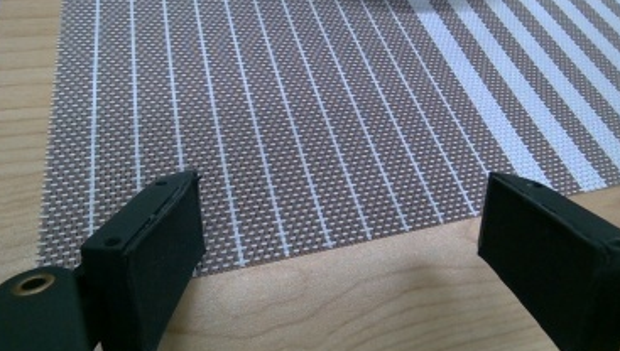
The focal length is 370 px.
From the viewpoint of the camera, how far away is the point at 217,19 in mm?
152

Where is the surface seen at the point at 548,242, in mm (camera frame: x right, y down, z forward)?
(47, 13, 72)

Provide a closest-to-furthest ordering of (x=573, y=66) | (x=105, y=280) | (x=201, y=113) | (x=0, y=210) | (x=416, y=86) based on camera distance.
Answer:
(x=105, y=280)
(x=0, y=210)
(x=201, y=113)
(x=416, y=86)
(x=573, y=66)

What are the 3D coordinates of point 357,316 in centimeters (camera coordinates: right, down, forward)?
(1.3, 3.8, 10.0)

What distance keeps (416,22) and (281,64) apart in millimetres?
73

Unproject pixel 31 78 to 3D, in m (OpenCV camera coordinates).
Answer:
(-0.095, -0.033, 0.123)

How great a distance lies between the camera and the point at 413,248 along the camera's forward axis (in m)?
0.112

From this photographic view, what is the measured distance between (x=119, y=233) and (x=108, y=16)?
4.68 inches

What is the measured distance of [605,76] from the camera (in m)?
0.173

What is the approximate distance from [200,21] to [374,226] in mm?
109

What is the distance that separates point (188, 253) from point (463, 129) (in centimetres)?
11.0

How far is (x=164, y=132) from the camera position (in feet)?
0.395

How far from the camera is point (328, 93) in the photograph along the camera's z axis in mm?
140

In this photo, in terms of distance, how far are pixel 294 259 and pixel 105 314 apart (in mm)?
53

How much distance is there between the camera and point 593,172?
0.139 metres

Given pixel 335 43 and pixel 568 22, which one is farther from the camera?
pixel 568 22

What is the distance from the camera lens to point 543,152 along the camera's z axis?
0.141m

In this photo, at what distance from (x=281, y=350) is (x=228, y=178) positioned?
0.052 metres

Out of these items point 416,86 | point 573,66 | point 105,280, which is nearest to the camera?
point 105,280

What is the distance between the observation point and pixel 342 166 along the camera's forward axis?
124 mm

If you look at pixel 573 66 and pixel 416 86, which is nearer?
pixel 416 86

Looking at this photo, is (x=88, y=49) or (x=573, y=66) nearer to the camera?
(x=88, y=49)

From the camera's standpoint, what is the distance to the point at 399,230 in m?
0.114
